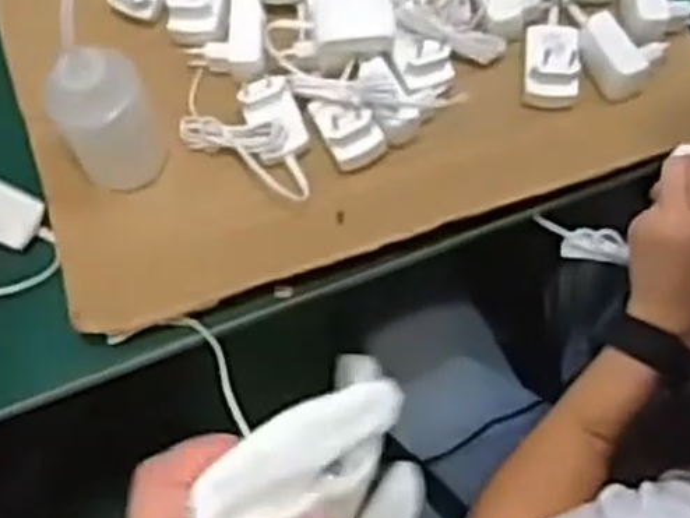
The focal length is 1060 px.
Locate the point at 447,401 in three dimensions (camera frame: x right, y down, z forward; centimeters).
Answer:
(8.6, 11.9, 88.8)

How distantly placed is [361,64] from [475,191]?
0.438ft

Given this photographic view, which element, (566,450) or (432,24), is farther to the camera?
(432,24)

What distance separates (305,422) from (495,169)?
1.739 ft

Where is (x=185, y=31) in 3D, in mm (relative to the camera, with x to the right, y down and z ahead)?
(-122, -173, 801)

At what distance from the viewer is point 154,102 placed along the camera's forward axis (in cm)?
80.1

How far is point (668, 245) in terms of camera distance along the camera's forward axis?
62.3cm

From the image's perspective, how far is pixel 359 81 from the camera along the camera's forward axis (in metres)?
0.765

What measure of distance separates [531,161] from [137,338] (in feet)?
1.061

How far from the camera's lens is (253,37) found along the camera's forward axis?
0.782 meters

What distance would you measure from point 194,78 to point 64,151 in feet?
0.371

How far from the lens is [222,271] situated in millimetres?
778

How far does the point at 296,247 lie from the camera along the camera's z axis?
31.20 inches

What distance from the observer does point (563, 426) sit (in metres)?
0.659

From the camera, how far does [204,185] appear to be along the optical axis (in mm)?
801

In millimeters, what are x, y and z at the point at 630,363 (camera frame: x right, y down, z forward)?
(176, 64, 657)

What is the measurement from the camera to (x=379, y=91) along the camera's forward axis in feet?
2.504

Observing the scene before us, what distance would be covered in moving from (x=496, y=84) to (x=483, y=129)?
0.115ft

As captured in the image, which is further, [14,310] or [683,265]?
[14,310]

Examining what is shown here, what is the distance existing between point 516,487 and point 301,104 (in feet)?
1.020
